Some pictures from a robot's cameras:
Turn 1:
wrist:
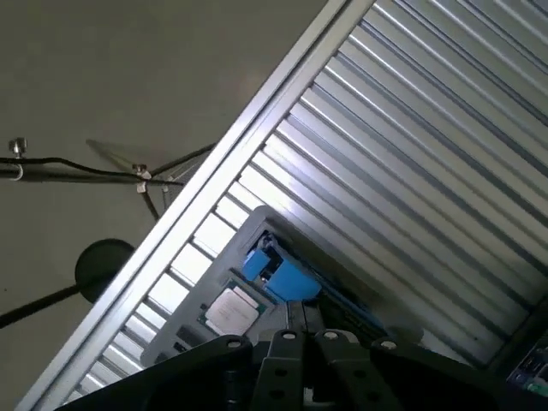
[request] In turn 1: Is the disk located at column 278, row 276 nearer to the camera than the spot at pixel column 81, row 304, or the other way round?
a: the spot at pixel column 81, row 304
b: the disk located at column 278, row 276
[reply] b
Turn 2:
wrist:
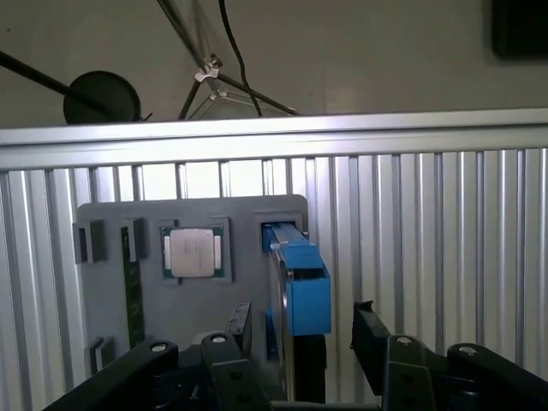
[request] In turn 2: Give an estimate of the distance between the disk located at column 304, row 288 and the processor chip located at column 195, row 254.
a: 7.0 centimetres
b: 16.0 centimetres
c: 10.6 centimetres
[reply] b
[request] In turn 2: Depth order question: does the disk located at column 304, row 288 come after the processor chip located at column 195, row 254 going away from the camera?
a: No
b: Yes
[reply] a
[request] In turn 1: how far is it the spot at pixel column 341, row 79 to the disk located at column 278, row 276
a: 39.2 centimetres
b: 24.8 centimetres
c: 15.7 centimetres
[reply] b
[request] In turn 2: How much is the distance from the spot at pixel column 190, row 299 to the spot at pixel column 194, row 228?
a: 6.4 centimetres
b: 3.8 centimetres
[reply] a
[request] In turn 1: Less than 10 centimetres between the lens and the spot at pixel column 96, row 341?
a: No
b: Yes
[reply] a
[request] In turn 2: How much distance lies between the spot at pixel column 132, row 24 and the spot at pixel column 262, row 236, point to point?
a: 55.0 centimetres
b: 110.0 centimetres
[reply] b
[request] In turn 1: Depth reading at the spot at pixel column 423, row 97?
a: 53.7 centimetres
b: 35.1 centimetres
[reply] b
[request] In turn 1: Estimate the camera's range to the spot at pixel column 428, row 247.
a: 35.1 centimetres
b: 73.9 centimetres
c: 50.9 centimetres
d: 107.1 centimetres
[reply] a
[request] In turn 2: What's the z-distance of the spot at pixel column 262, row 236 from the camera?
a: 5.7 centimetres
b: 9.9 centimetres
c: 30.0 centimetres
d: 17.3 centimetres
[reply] c
